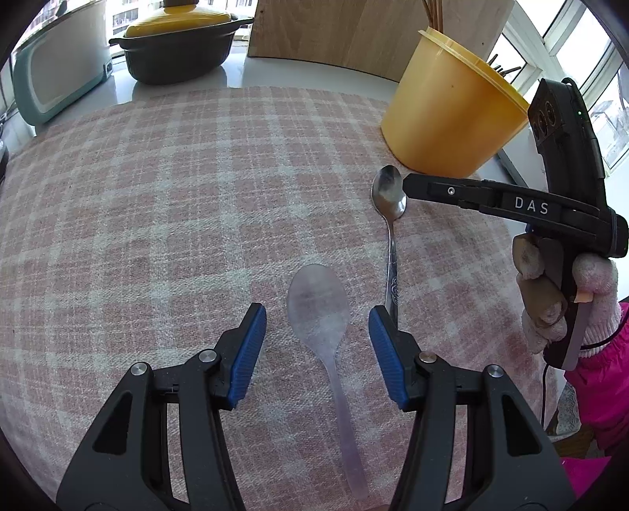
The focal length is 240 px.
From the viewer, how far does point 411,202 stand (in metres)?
0.211

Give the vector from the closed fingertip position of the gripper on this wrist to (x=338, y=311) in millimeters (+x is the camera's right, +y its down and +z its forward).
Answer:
(14, 3, 12)

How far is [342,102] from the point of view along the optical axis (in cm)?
26.6

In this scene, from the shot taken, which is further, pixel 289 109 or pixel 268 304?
pixel 289 109

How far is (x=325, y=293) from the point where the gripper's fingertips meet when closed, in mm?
17

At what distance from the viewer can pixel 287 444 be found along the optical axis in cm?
9.9

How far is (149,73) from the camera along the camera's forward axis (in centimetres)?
17.9

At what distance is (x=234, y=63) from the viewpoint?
0.867 feet

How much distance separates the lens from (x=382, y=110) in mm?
288

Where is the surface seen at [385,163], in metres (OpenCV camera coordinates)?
(0.071, -0.085, 0.226)

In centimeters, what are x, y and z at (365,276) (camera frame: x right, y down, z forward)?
(3.4, 1.9, 16.0)

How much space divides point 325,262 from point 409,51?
1.560ft

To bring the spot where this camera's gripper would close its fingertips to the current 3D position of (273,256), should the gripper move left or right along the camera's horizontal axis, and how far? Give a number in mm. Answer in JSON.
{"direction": "left", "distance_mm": 26}

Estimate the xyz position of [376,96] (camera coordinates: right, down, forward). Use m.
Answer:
(0.096, -0.240, 0.318)

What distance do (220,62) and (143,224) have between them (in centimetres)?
25.1

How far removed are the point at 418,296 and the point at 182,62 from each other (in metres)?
0.343

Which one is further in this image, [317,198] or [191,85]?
[191,85]

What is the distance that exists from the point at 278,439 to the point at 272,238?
0.122 m

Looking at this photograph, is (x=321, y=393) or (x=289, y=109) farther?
(x=289, y=109)

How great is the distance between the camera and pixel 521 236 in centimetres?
13.7

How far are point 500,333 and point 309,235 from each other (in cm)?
20.5

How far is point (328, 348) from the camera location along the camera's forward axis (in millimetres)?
130

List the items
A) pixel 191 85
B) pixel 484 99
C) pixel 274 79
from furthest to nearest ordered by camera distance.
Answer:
pixel 274 79
pixel 191 85
pixel 484 99

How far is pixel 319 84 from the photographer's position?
11.15 inches

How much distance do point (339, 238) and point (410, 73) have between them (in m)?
0.186

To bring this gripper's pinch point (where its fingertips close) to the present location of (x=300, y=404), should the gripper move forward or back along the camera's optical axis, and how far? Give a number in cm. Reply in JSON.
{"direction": "back", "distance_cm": 1.8}

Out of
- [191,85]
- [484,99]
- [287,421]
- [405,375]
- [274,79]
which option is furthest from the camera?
[274,79]
